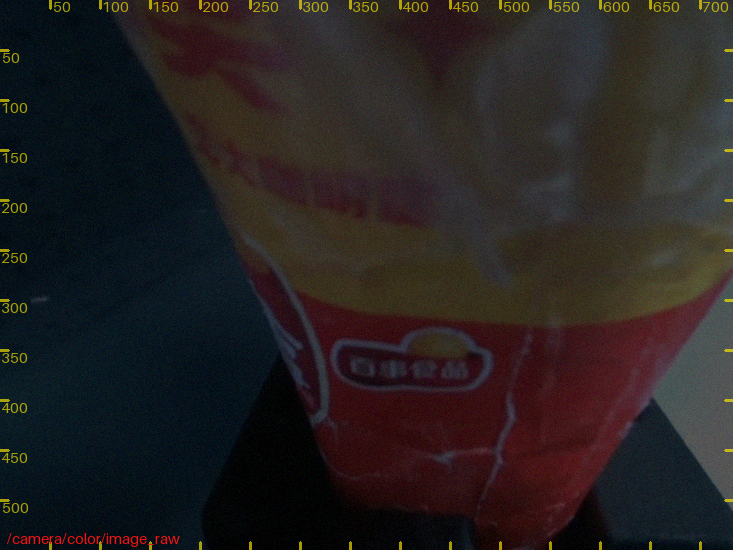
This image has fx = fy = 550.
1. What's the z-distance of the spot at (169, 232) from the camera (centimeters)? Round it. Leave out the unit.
40
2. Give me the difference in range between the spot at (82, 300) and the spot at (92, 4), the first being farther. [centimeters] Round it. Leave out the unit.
8
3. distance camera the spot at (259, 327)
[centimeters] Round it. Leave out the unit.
39
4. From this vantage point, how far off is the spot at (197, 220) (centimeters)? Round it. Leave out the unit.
41
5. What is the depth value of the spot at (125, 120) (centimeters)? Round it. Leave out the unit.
33
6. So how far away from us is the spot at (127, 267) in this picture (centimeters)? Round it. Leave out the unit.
38
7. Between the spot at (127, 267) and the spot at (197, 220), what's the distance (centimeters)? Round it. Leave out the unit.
6
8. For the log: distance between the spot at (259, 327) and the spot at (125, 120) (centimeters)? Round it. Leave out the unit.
16
